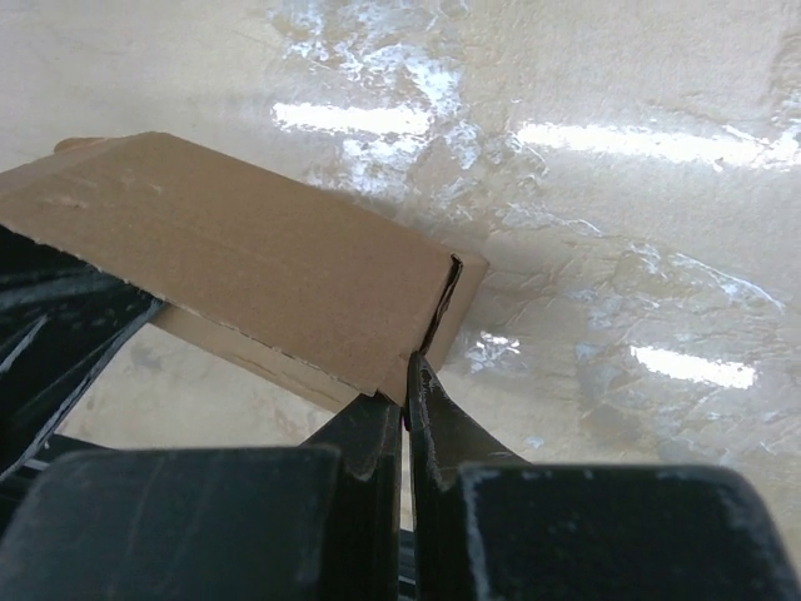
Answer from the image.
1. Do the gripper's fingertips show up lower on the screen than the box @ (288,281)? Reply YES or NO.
YES
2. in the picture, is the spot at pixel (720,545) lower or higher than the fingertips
lower
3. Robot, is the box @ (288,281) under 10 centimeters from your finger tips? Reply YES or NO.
YES
